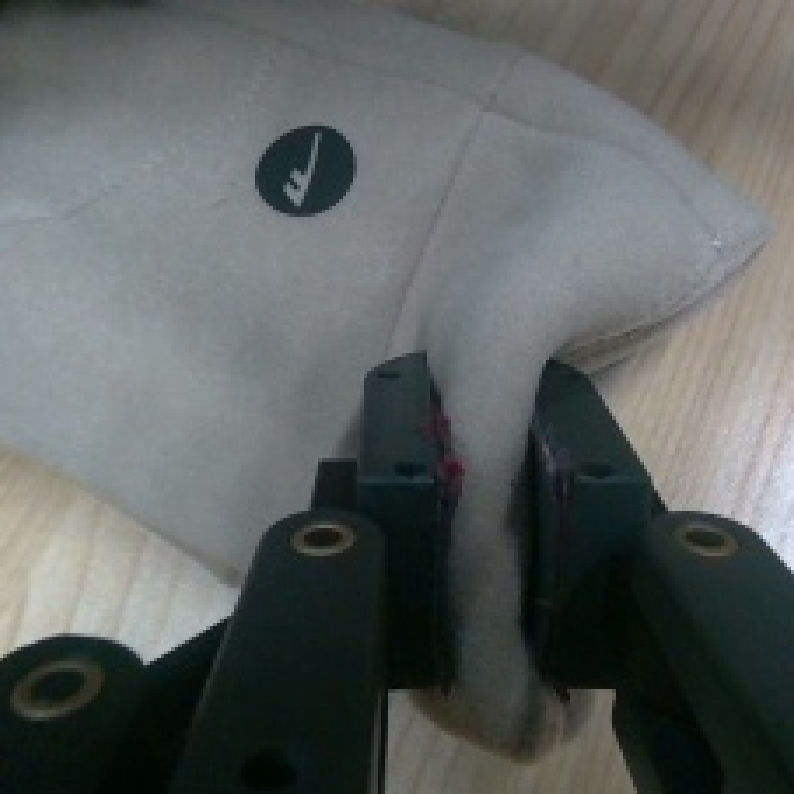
If you cut the picture in two and binned the half with the beige fabric glove, which half, left or right, did you bin?
=> Left.
To drag the beige fabric glove away from the centre of the photo, which way should it be pulled, right or left?
=> Left.
